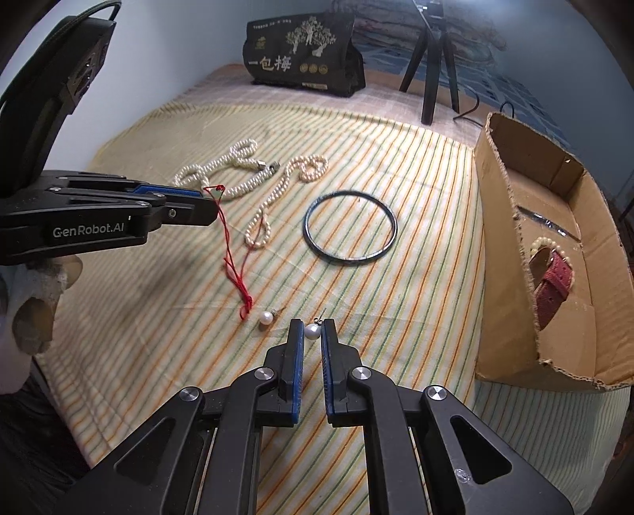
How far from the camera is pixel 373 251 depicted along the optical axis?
0.551 feet

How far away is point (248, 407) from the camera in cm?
6.2

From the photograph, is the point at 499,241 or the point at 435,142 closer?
the point at 499,241

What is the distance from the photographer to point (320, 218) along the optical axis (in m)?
0.185

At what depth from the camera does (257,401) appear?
0.222 feet

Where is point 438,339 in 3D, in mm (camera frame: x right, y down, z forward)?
(78, 48, 132)

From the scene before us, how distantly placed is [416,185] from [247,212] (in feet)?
0.494

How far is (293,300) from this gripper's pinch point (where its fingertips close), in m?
0.031

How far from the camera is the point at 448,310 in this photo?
141 mm

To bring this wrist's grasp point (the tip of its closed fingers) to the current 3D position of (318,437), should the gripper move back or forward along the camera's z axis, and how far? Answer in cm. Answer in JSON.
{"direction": "back", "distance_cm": 1.8}

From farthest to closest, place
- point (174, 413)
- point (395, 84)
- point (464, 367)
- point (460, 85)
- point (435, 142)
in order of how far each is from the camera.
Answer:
point (460, 85)
point (395, 84)
point (435, 142)
point (464, 367)
point (174, 413)

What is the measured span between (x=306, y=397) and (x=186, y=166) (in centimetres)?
25.6

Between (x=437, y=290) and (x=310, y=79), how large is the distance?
1.215 feet

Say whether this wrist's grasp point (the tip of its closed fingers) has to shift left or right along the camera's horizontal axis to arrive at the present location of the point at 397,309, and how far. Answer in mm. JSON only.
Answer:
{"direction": "right", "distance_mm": 53}

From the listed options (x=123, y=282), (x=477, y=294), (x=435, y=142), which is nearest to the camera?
(x=477, y=294)

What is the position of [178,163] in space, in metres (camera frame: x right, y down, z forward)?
(-0.164, -0.122, 0.250)

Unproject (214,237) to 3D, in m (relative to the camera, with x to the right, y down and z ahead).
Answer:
(-0.080, -0.021, 0.187)

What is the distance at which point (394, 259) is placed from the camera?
0.163 meters

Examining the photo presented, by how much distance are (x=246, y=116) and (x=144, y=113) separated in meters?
0.317

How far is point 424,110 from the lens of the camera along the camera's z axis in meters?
0.271

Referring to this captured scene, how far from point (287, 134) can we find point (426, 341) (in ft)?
0.831

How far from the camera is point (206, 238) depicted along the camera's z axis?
18.8 centimetres

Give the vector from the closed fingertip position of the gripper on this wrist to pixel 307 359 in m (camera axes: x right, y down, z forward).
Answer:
(-0.004, 0.020, 0.007)

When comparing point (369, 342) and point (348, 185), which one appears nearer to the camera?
point (369, 342)

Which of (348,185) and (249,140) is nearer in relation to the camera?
(348,185)

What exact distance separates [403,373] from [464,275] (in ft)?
0.276

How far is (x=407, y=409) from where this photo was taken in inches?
2.53
